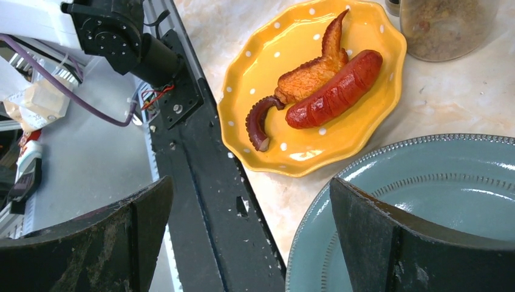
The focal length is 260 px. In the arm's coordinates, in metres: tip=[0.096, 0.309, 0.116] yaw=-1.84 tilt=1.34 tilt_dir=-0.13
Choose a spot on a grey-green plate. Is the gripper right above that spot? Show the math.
Grey-green plate: pixel (442, 176)
Spot straight below the gripper: (307, 210)
Error right in the image ≈ 0.098 m
Error up in the image ≈ 0.013 m
Image right, in the arm's axes = (cos(yaw), sin(yaw)) = (cos(-1.84), sin(-1.84)) = (-0.266, -0.964)
Image up, in the arm's axes = (-sin(yaw), cos(yaw)) = (0.964, -0.266)
Move = error right × image right + error up × image up = 0.098 × (-0.266, -0.964) + 0.013 × (0.964, -0.266) = (-0.014, -0.098) m
Goal = tip + move = (0.096, 0.309) + (-0.014, -0.098) = (0.082, 0.211) m
Distance to move = √((-0.014)² + (-0.098)²) = 0.099 m
Lined up (within 0.02 m)? 0.099 ≥ 0.02, so no
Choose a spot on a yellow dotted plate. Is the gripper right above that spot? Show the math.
Yellow dotted plate: pixel (283, 45)
Spot straight below the gripper: (307, 210)
Error right in the image ≈ -0.013 m
Error up in the image ≈ 0.191 m
Image right, in the arm's axes = (cos(yaw), sin(yaw)) = (cos(-1.84), sin(-1.84)) = (-0.266, -0.964)
Image up, in the arm's axes = (-sin(yaw), cos(yaw)) = (0.964, -0.266)
Move = error right × image right + error up × image up = -0.013 × (-0.266, -0.964) + 0.191 × (0.964, -0.266) = (0.188, -0.038) m
Goal = tip + move = (0.096, 0.309) + (0.188, -0.038) = (0.284, 0.271) m
Distance to move = √(0.188² + (-0.038)²) = 0.192 m
Lined up (within 0.02 m)? 0.192 ≥ 0.02, so no
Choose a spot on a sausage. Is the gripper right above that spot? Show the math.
Sausage: pixel (351, 83)
Spot straight below the gripper: (307, 210)
Error right in the image ≈ 0.054 m
Error up in the image ≈ 0.094 m
Image right, in the arm's axes = (cos(yaw), sin(yaw)) = (cos(-1.84), sin(-1.84)) = (-0.266, -0.964)
Image up, in the arm's axes = (-sin(yaw), cos(yaw)) = (0.964, -0.266)
Move = error right × image right + error up × image up = 0.054 × (-0.266, -0.964) + 0.094 × (0.964, -0.266) = (0.076, -0.077) m
Goal = tip + move = (0.096, 0.309) + (0.076, -0.077) = (0.172, 0.232) m
Distance to move = √(0.076² + (-0.077)²) = 0.108 m
Lined up (within 0.02 m)? 0.108 ≥ 0.02, so no
